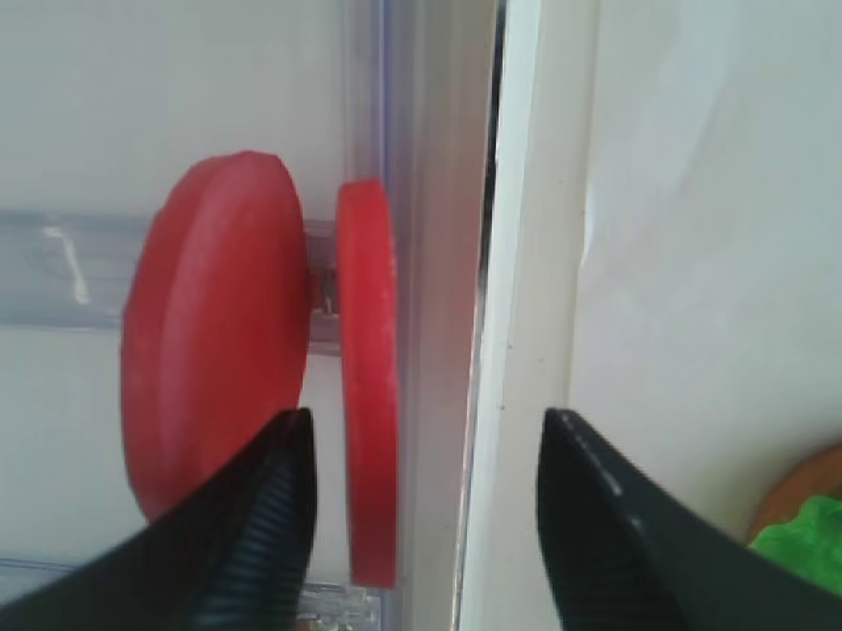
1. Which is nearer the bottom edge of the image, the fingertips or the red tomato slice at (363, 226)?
The fingertips are closer to the bottom edge than the red tomato slice at (363, 226).
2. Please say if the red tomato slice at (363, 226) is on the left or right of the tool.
The answer is left.
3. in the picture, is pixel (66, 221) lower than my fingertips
No.
